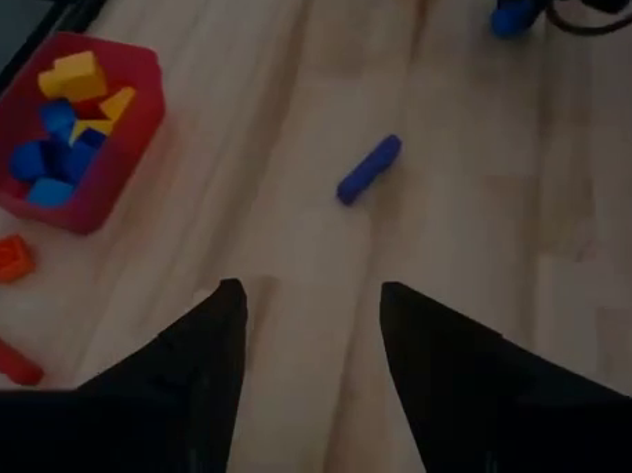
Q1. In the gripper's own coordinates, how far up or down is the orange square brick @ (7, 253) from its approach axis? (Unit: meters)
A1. down by 0.098

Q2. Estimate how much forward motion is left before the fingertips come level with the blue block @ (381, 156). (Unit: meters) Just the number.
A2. 0.311

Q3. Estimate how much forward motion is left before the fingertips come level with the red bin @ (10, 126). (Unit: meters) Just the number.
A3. 0.334

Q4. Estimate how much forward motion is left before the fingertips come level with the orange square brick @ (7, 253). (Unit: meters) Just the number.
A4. 0.263

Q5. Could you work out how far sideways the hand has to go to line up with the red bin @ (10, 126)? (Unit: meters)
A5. left by 0.268

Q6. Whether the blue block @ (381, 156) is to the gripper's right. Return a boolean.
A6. True

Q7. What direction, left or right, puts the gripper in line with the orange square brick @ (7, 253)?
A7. left

